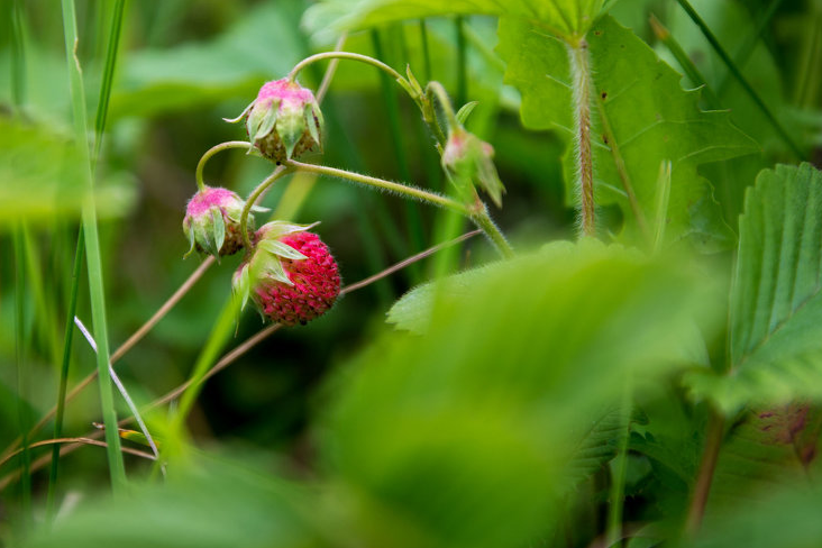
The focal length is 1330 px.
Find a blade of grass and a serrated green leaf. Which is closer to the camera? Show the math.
Blade of grass: at (65, 364), depth ≈ 19.3 cm
Serrated green leaf: at (512, 395), depth ≈ 13.3 cm
Depths: 13.3 < 19.3
Answer: serrated green leaf
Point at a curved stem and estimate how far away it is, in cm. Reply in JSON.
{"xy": [416, 193], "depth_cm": 18.2}
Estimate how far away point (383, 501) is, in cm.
12.8
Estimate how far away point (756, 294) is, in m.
0.17
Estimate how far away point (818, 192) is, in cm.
17.5
